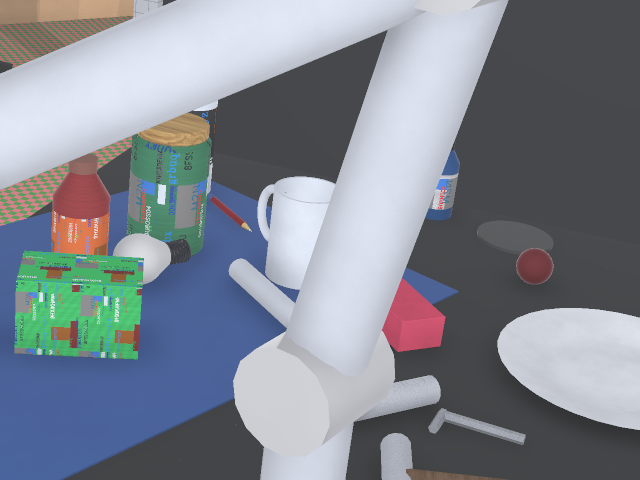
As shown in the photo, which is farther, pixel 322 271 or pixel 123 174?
pixel 123 174

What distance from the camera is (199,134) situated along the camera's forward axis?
1366 mm

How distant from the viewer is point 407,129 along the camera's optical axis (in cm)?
76.4

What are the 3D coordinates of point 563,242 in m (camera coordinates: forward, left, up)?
(1.604, -0.310, -0.003)

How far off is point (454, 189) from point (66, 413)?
0.68 m

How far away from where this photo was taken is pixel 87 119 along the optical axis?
71.4 cm

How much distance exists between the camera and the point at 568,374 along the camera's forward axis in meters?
1.27

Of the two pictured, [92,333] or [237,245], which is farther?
[237,245]

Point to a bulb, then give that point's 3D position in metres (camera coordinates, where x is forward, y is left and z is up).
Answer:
(153, 253), at (1.327, 0.175, -0.014)

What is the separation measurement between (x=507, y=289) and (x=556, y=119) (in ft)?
1.03

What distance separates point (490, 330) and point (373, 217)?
589mm

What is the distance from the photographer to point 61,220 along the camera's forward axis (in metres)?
1.29

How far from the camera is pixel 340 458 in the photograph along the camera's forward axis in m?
0.90

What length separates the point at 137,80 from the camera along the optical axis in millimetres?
709

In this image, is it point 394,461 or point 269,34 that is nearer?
point 269,34

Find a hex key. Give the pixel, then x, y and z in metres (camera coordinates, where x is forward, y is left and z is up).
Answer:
[474,426], at (1.160, -0.142, -0.172)

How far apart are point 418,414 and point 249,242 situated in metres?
0.39

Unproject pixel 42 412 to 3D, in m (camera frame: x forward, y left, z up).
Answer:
(1.105, 0.243, -0.151)

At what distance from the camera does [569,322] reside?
1368 mm
